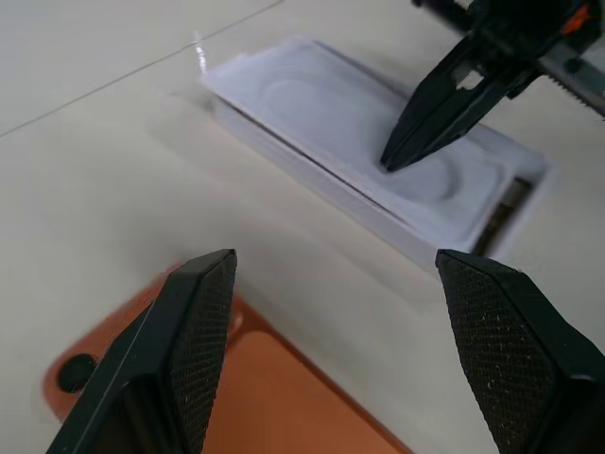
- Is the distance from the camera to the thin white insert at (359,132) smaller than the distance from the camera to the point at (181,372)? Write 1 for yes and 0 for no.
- 0
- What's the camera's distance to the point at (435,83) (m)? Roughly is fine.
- I'd estimate 0.18 m.
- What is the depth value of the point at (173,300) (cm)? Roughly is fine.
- Roughly 7 cm.
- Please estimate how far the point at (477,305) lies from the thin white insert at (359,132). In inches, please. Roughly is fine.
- ~6 in
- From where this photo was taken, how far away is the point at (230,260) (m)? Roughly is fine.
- I'd estimate 0.10 m.
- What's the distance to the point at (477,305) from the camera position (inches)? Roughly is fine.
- About 3 in.
